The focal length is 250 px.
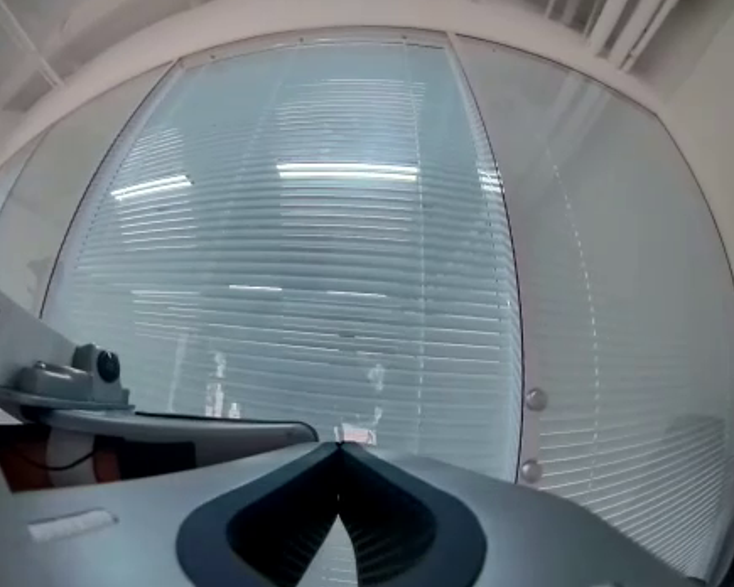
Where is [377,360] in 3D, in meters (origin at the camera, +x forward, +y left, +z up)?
(0.398, -0.017, -0.106)

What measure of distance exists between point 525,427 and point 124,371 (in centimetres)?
75.5

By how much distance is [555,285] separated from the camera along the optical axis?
44.4cm

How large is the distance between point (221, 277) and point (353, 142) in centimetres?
41.7

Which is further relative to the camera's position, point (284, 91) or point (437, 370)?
point (284, 91)

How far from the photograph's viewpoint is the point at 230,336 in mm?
402

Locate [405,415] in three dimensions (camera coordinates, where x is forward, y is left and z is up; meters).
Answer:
(0.369, -0.063, -0.189)

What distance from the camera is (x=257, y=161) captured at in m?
0.534

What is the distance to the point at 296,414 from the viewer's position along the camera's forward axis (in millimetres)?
363

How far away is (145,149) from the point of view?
57.3cm

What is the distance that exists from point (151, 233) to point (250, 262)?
295 mm

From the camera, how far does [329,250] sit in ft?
1.505

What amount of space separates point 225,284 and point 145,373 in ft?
0.793

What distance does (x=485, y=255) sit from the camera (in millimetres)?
463

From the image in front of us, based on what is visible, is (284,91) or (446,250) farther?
(284,91)

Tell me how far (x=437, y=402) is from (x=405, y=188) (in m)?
0.408

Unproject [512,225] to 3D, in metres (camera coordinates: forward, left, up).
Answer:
(0.480, -0.291, 0.139)

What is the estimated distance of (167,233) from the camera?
46.9cm

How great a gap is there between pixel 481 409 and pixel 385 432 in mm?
161

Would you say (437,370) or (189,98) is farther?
(189,98)

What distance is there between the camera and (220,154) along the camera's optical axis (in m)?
0.546
